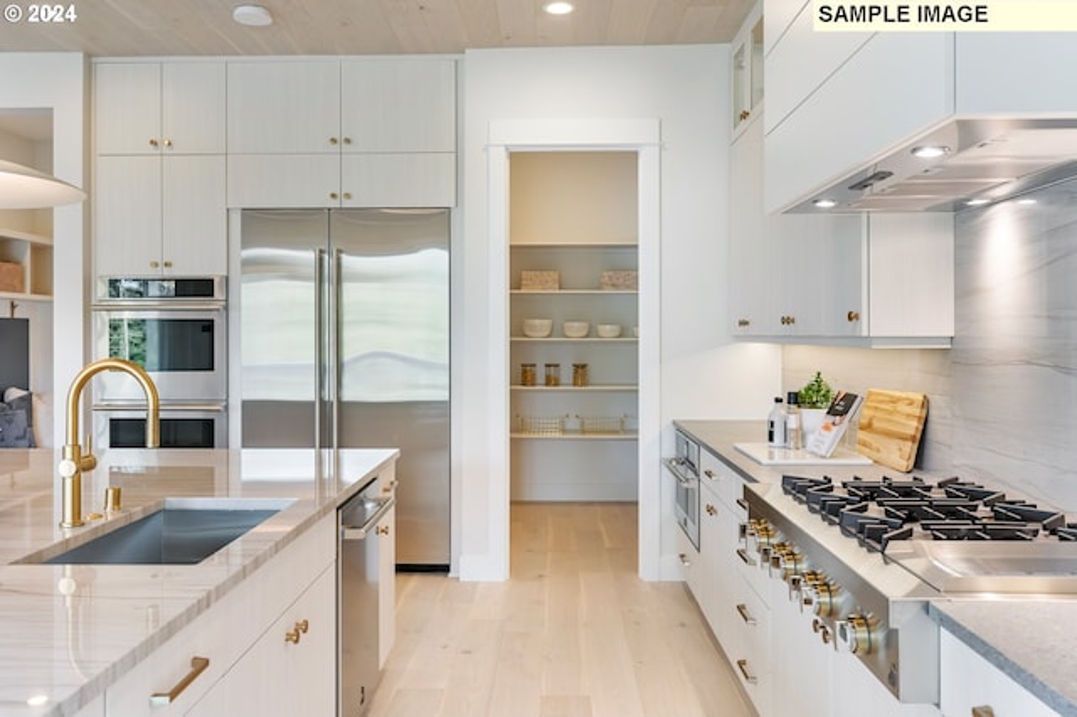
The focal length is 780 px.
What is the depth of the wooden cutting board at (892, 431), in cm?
263.8
